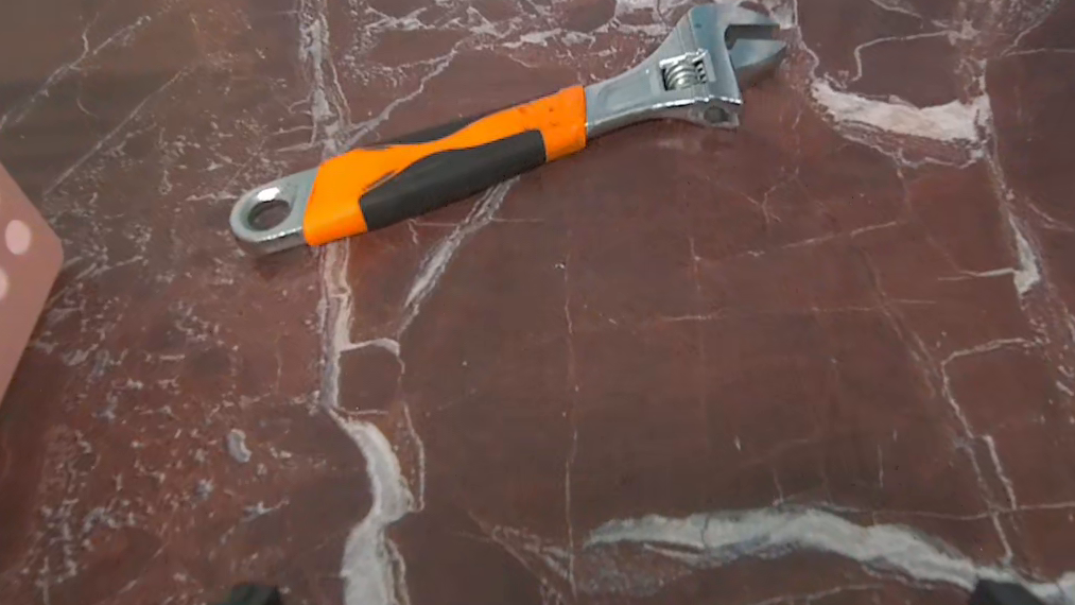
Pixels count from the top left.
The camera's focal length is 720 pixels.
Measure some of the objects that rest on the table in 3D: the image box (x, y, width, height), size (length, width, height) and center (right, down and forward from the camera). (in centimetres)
- orange adjustable wrench: [230, 4, 556, 249]; [20.3, 4.4, 1.5]; [0.3, -5.6, 24.6] cm

